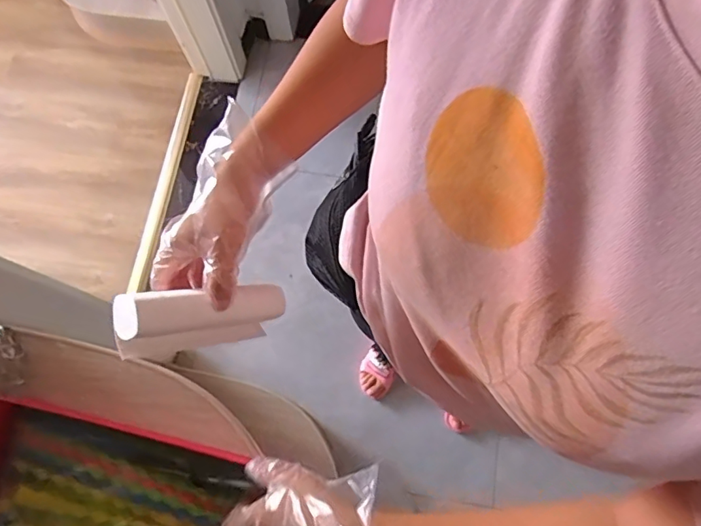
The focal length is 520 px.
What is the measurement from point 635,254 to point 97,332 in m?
1.051

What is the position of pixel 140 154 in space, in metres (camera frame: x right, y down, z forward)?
(-0.643, -0.332, 1.585)

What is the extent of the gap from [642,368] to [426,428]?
119.1 cm

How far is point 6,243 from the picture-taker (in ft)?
4.676

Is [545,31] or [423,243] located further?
[423,243]

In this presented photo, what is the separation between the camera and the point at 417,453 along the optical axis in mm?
1306

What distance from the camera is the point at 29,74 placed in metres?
1.653

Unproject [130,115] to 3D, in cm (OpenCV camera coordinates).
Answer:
(-68.8, -46.1, 161.5)

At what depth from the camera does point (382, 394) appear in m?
1.324

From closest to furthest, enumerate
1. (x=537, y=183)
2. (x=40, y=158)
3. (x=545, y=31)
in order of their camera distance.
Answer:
(x=545, y=31)
(x=537, y=183)
(x=40, y=158)

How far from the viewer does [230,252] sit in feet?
1.353

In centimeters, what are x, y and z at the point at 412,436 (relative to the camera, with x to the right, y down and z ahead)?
(15.8, 44.5, 132.5)

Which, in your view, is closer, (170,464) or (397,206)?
(397,206)

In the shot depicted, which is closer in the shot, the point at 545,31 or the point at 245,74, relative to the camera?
the point at 545,31

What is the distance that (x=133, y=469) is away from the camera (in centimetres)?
50.9

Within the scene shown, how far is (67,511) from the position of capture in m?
0.494

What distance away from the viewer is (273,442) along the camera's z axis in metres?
1.218

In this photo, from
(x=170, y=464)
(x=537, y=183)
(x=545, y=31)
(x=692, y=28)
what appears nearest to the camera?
(x=692, y=28)

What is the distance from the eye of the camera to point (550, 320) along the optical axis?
0.758ft

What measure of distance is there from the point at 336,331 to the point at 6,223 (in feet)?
3.227

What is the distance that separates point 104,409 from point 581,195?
53.0 cm

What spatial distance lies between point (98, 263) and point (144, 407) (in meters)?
1.039

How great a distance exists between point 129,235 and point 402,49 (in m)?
1.426
